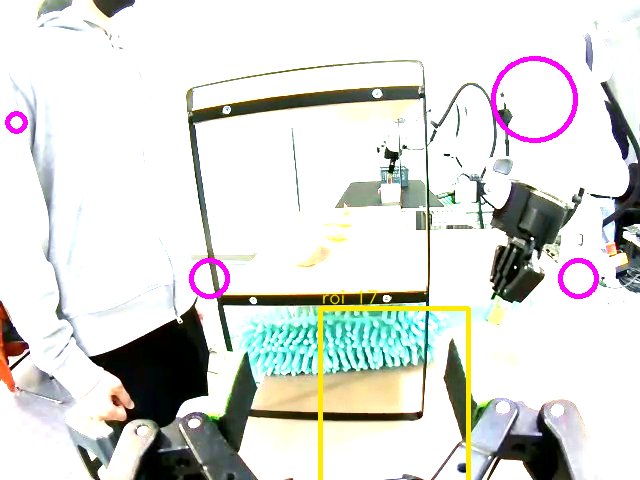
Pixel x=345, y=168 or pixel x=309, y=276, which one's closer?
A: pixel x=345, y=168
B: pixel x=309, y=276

B

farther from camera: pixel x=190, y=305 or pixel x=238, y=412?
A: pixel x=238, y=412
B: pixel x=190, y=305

B

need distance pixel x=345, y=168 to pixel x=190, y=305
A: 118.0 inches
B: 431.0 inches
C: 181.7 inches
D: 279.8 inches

A

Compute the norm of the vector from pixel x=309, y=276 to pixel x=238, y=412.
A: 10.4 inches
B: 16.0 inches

A

